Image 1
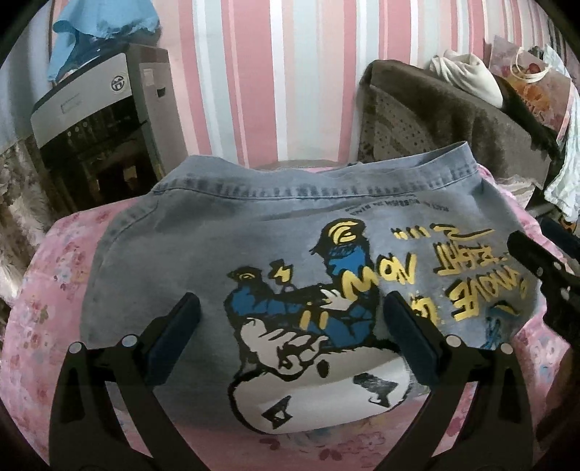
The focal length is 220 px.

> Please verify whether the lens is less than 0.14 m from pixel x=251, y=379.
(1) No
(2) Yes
2
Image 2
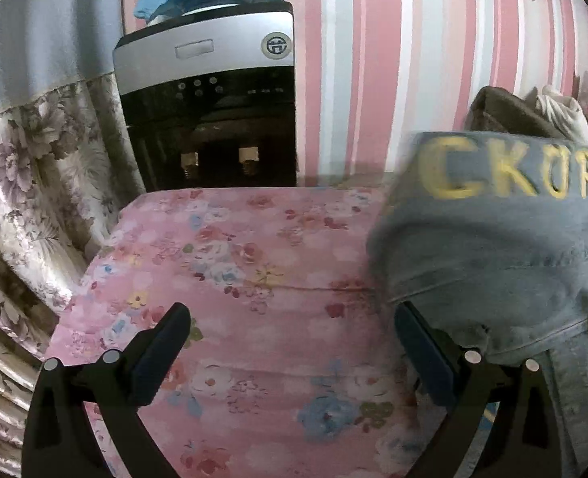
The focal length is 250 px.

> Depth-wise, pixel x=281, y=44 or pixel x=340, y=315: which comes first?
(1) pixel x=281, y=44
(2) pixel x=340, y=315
2
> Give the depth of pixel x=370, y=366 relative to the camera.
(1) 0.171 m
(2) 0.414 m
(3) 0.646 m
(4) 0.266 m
1
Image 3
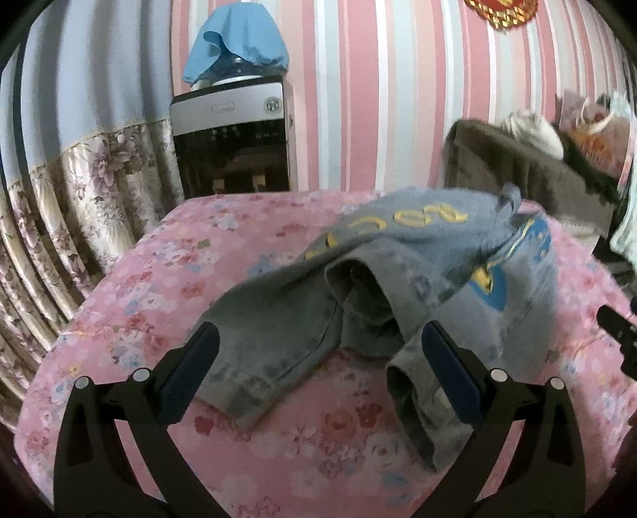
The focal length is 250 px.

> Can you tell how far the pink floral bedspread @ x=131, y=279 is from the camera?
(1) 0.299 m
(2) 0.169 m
1
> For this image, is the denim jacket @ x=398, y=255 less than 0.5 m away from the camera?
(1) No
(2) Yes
2
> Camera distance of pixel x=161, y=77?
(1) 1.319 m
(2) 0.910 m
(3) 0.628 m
3
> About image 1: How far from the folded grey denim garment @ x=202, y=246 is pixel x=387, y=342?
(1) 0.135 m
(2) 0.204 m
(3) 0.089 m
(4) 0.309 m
1
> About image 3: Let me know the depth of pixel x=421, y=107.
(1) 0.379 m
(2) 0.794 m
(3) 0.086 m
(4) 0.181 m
2
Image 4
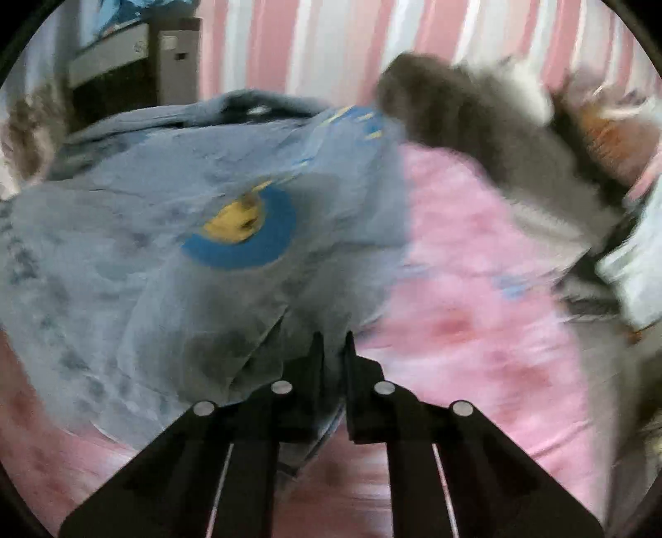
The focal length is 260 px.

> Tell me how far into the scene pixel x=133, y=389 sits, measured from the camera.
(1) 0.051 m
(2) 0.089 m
2
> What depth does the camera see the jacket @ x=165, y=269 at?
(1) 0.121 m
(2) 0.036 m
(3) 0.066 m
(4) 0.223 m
1
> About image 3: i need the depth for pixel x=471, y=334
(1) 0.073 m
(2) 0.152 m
2
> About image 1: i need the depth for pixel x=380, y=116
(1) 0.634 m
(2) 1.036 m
1
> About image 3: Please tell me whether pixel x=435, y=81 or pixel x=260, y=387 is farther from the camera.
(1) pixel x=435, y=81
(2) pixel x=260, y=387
1
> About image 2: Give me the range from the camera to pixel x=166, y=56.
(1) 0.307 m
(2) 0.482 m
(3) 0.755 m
1
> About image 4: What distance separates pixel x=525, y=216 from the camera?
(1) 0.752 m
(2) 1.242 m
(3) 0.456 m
3
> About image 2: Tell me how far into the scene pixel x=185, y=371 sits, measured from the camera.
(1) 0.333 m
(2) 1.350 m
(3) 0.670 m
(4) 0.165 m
4
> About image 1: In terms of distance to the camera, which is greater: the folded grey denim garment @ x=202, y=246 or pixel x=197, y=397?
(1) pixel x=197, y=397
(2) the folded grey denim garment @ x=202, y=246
2
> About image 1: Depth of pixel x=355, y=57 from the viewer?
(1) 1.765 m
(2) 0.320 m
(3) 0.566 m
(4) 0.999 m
3
